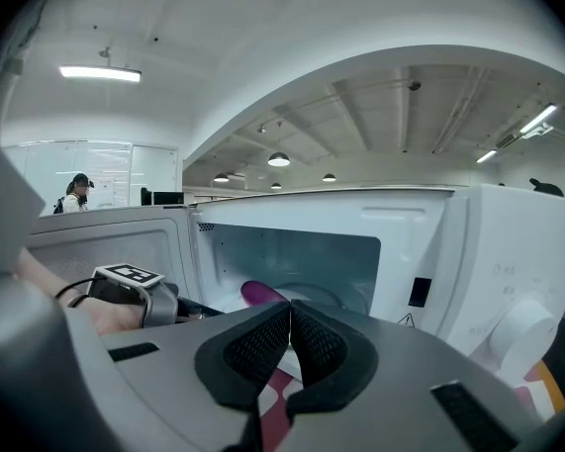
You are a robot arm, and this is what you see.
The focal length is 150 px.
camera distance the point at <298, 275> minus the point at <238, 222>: 249 millimeters
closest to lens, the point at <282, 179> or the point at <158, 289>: The point at <158, 289>
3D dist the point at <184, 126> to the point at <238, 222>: 3802 millimeters
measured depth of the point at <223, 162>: 5037 millimeters
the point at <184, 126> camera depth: 2559 millimeters
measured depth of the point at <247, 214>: 162 millimeters
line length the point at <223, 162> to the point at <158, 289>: 5810 millimeters
